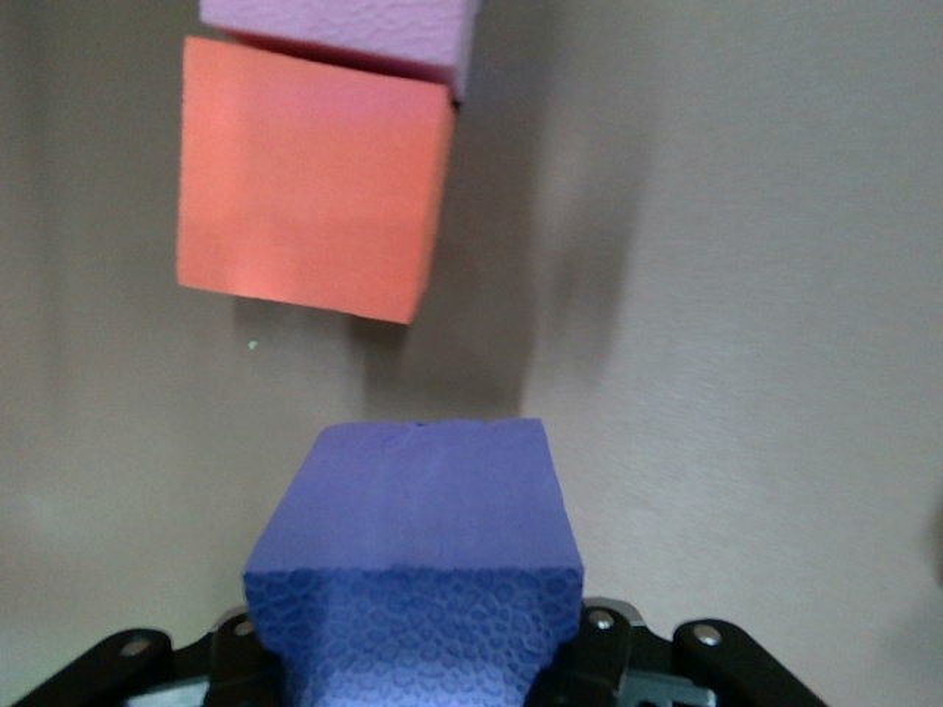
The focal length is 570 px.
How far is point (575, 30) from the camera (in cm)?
17.8
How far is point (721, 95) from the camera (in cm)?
17.6
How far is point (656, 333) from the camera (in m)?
0.199
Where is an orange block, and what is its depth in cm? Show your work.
Location: (313, 162)
Edges: (283, 301), (322, 66)
Size in the image = √((322 − 283)² + (301 − 66)²) = 238 px
Actual size ≈ 6.0 cm
Depth = focal length × actual size / size in the image = 570 × 6.0 / 238 = 14.4 cm
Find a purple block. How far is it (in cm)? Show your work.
Location: (414, 570)
Edges: (248, 563), (579, 563)
Size in the image = 579 − 248 = 331 px
Actual size ≈ 5.7 cm
Depth = focal length × actual size / size in the image = 570 × 5.7 / 331 = 9.8 cm
